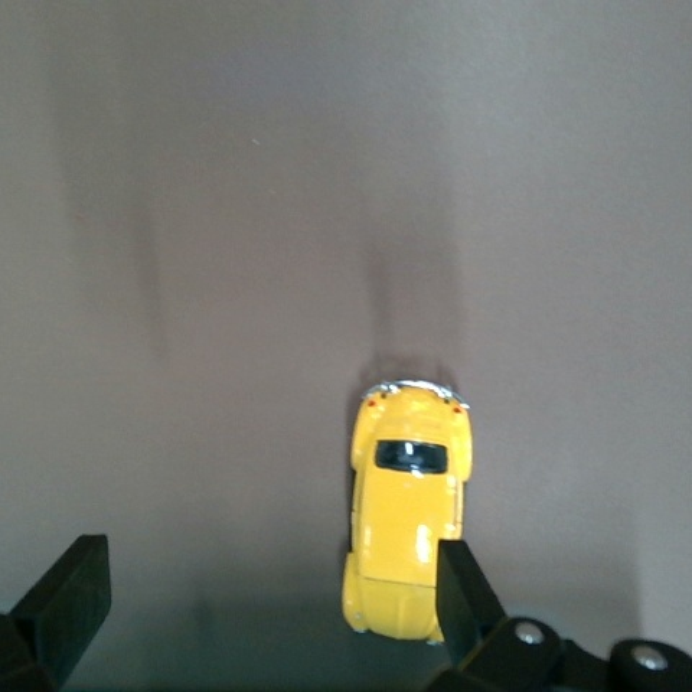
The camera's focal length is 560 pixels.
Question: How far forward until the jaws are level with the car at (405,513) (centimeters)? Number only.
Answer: 4.1

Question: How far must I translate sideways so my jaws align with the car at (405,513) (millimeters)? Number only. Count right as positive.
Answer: 45

